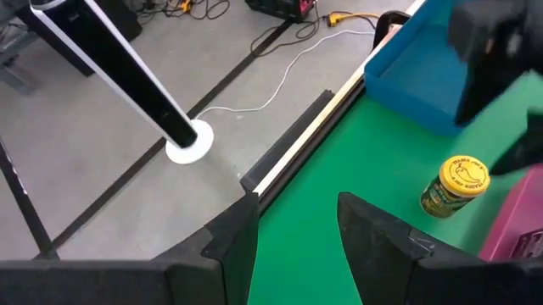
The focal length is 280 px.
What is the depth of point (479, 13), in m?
0.17
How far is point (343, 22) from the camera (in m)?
1.85
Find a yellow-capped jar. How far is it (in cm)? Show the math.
Pixel: (461, 182)
Endpoints: (441, 168), (466, 203)
Span in the image = √((466 − 441)² + (203 − 168)²) = 43 px
Real span ≈ 5.2 cm
Depth = focal length × real span ÷ span in the image = 280 × 5.2 ÷ 43 = 33.9 cm
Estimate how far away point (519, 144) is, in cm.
20.9
